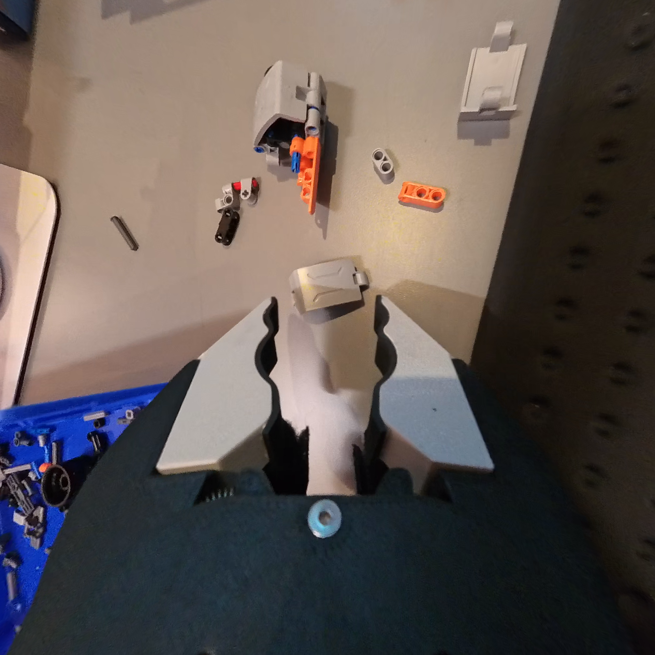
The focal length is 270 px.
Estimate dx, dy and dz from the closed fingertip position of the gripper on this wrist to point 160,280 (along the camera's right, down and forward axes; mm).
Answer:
(-124, -20, 53)

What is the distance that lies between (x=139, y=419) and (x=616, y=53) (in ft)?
0.707

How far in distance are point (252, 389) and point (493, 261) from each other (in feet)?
0.439

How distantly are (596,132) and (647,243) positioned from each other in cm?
4.9

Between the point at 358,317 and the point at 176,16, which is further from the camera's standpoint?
the point at 176,16

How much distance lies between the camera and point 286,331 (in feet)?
0.575

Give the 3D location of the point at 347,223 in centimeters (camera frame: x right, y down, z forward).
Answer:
(1.2, -6.2, 16.3)

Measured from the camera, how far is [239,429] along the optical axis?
0.069 meters

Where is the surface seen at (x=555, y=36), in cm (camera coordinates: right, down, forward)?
(10.5, -13.4, 12.6)

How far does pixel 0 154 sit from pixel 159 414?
0.370 m

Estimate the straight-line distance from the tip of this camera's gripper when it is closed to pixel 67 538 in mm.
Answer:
124

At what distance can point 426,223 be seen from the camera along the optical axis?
0.150 m

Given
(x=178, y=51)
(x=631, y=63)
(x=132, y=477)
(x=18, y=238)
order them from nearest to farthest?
(x=132, y=477) < (x=631, y=63) < (x=178, y=51) < (x=18, y=238)

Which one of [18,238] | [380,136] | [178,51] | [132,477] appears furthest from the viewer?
[18,238]

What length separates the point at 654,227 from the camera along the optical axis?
4.21 inches

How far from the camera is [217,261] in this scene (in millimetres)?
190

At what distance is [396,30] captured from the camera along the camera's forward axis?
0.153 metres

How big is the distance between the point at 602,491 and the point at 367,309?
0.127 meters

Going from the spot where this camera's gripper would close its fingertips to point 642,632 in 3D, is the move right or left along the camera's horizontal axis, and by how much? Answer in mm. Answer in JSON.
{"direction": "right", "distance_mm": 125}

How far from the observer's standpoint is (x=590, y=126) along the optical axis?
0.113m

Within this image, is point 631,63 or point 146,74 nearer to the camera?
point 631,63

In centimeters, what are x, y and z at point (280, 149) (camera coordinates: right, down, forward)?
(-2.9, -11.0, 16.9)

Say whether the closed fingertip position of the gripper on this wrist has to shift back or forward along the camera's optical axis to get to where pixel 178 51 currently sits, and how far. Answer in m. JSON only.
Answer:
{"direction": "forward", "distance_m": 0.045}

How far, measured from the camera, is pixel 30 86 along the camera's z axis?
24.4 centimetres

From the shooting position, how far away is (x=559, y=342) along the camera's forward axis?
0.384ft

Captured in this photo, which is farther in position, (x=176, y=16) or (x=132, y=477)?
(x=176, y=16)

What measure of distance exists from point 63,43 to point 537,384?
42.4cm
